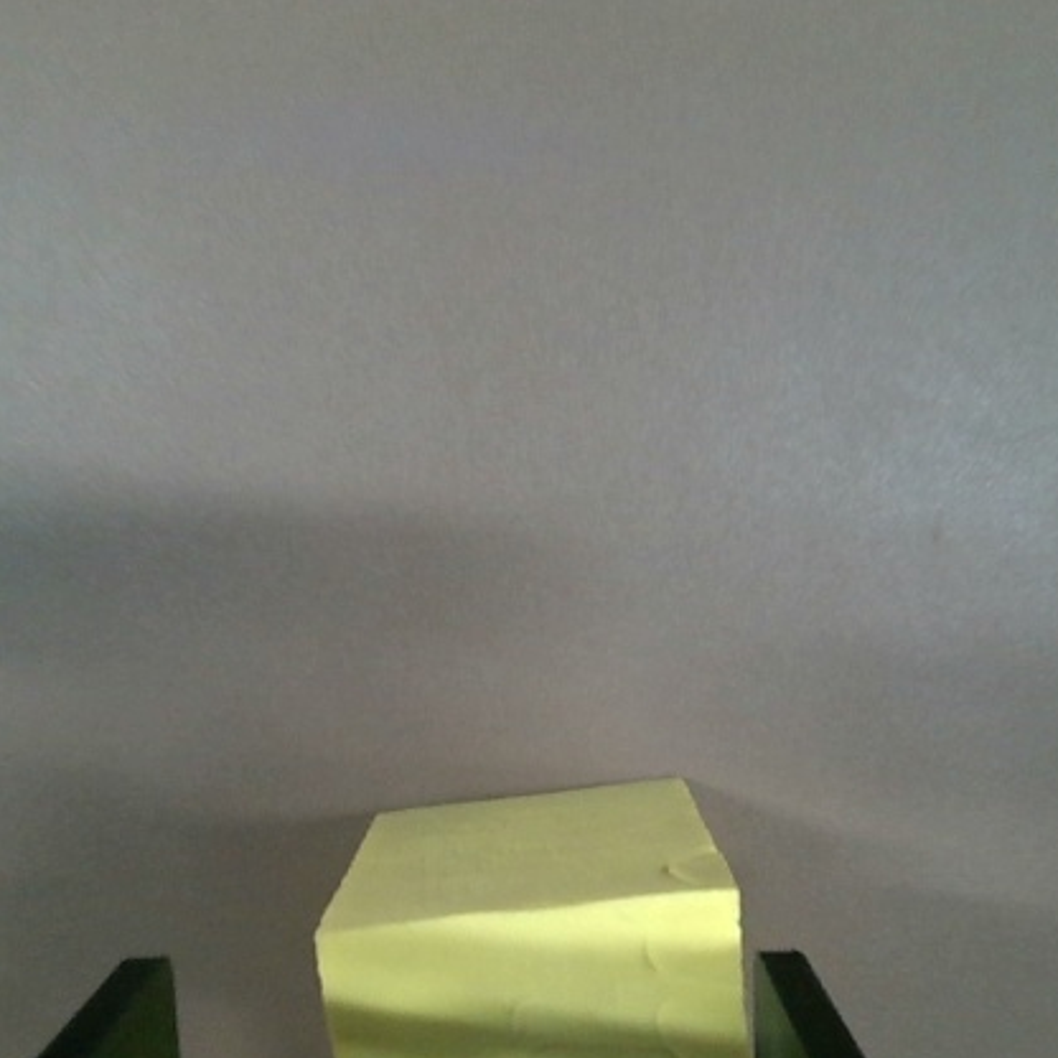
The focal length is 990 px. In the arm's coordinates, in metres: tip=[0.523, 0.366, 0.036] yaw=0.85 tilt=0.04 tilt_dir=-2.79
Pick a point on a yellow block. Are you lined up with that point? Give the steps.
Yellow block: pixel (542, 1016)
Where the gripper would land: (467, 967)
Gap right in the picture ≈ 0.013 m
Gap up in the picture ≈ 0.002 m
Picture right, in the arm's axes = (cos(yaw), sin(yaw)) = (cos(0.85), sin(0.85)) = (0.660, 0.751)
Picture up, in the arm's axes = (-sin(yaw), cos(yaw)) = (-0.751, 0.660)
Move = gap right × picture right + gap up × picture up = 0.013 × (0.660, 0.751) + 0.002 × (-0.751, 0.660) = (0.007, 0.011) m
New position = tip + move = (0.523, 0.366) + (0.007, 0.011) = (0.530, 0.377) m
Distance to move = √(0.007² + 0.011²) = 0.013 m
Lined up (within 0.02 m)? 0.013 < 0.02, so yes
